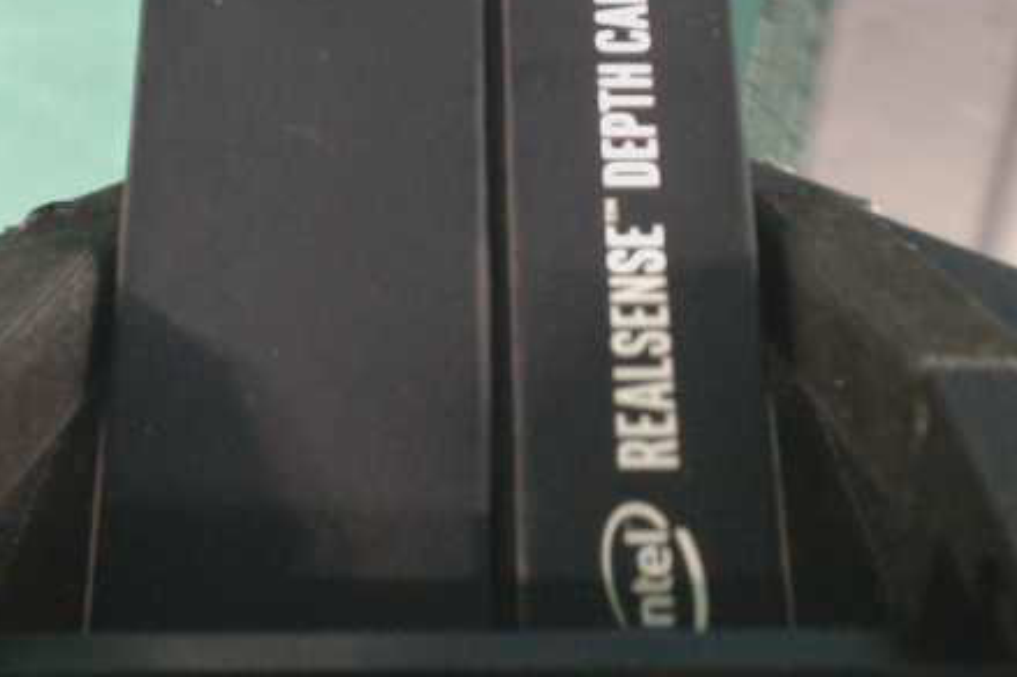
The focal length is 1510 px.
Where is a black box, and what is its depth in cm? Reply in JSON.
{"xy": [295, 455], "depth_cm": 12.3}
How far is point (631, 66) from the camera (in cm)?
13.6
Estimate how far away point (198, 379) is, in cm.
12.4
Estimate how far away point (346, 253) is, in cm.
12.9
